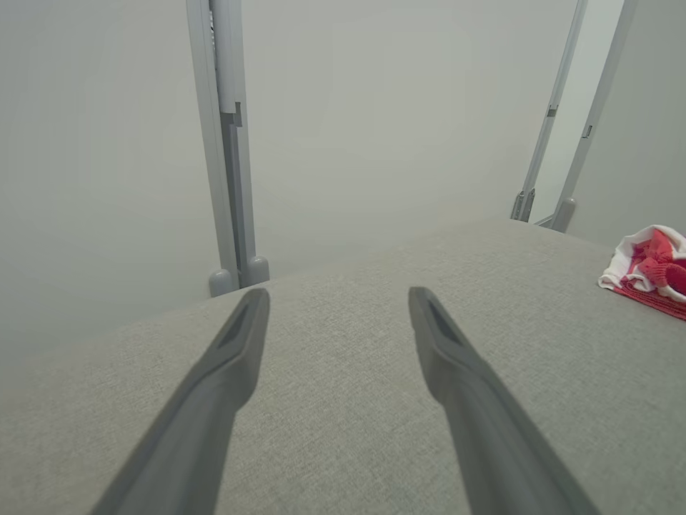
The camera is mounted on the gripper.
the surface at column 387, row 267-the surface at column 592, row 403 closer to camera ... The surface at column 592, row 403.
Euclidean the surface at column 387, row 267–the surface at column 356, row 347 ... 14.9 cm.
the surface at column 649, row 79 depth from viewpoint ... 84.7 cm.
